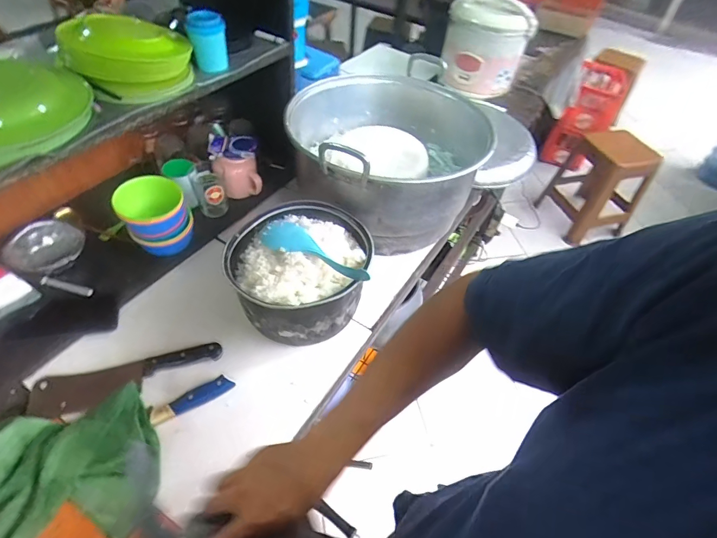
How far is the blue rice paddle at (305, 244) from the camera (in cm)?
62.4
